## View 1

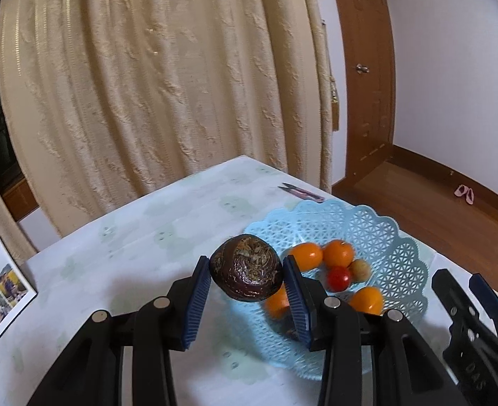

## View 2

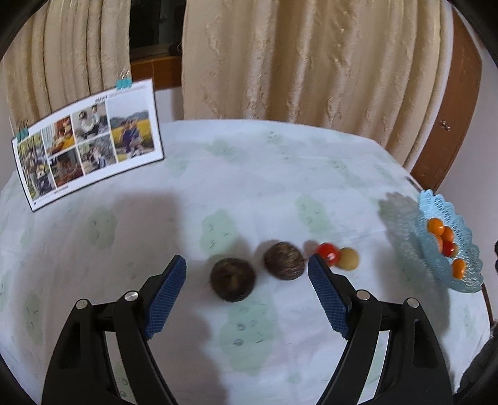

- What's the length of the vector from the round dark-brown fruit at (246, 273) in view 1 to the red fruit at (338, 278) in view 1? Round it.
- about 6in
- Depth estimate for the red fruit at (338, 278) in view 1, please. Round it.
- about 8in
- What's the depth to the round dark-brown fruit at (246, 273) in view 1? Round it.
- about 4in
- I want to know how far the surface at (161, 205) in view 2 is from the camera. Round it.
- about 9in
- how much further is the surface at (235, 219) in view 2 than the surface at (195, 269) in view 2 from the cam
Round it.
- about 2in
